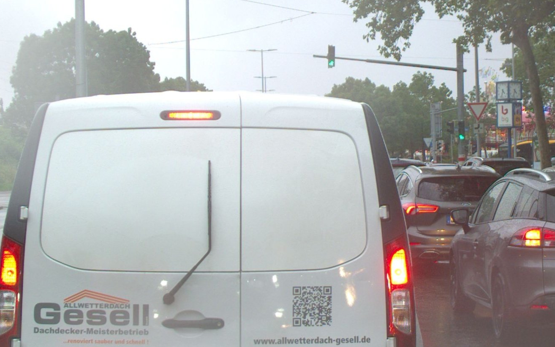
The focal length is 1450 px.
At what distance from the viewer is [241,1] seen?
18.0ft

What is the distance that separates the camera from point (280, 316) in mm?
5467

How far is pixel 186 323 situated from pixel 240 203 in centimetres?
50

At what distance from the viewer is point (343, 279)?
18.1ft

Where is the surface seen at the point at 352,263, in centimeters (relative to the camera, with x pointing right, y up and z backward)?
(29, -34, -550)

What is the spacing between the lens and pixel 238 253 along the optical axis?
5464mm

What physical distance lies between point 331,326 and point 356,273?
0.22 metres

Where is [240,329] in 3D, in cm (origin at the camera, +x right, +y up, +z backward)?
(-14, -59, -546)

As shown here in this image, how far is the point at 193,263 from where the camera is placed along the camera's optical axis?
5481 mm

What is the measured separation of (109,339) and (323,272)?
85cm

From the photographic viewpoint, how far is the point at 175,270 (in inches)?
216

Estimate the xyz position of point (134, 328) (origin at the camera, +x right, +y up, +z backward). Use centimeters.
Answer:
(-54, -59, -550)

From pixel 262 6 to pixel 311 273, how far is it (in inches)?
40.1

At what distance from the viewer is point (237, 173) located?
550 centimetres

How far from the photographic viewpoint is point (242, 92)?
554cm

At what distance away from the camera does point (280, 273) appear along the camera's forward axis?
547cm

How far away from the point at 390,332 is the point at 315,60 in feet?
3.51

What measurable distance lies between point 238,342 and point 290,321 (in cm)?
22
